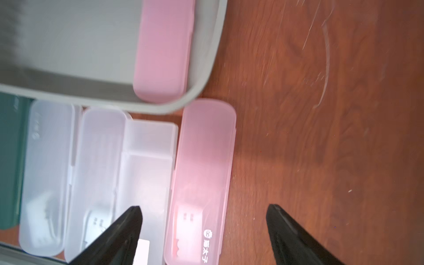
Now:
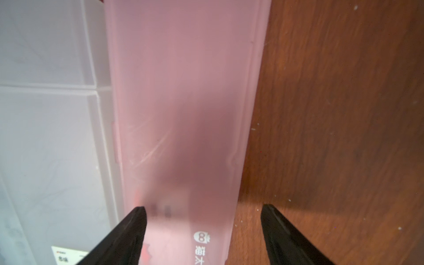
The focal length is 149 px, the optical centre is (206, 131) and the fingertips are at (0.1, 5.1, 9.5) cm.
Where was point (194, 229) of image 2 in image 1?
[204, 228]
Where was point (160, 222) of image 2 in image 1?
[187, 225]
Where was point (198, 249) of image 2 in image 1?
[205, 242]
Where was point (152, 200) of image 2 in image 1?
[185, 210]
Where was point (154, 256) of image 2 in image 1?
[180, 248]
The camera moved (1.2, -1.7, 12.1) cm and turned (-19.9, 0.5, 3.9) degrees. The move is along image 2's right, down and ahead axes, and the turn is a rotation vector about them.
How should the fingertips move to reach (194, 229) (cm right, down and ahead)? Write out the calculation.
Match in image 1: (204, 228)
Lens distortion: small
Corrected for the turn = (204, 228) rotated by (19.9, -0.5, -3.9) degrees = (207, 166)
Parallax in y = 166 − 229 = -63 px
Pixels from centre = 166 − 131 = 35 px
Depth = (focal length × move down − pixels from centre × move ahead) ÷ parallax = (149 × (-1.7) − 35 × 12.1) ÷ (-63) = (-253.3 − 423.5) ÷ (-63) = -676.8 ÷ (-63) = 10.7 cm
Right of the camera ≈ -0.9 cm
Down from the camera ≈ 6.6 cm
Offset = (right, down, depth) − fingertips = (-0.9, 6.6, 10.7) − (0.1, 5.1, 9.5) = (-1.0, 1.5, 1.2) cm
Between the fingers? no
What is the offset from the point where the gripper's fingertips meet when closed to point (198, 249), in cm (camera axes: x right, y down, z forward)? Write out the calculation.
Match in image 1: (205, 242)
Lens distortion: small
Corrected for the turn = (205, 242) rotated by (19.9, -0.5, -3.9) degrees = (209, 176)
Parallax in y = 176 − 249 = -73 px
Pixels from centre = 176 − 131 = 45 px
Depth = (focal length × move down − pixels from centre × move ahead) ÷ parallax = (149 × (-1.7) − 45 × 12.1) ÷ (-73) = (-253.3 − 544.5) ÷ (-73) = -797.8 ÷ (-73) = 10.9 cm
Right of the camera ≈ -0.6 cm
Down from the camera ≈ 8.1 cm
Offset = (right, down, depth) − fingertips = (-0.6, 8.1, 10.9) − (0.1, 5.1, 9.5) = (-0.7, 3.0, 1.4) cm
Between the fingers? no
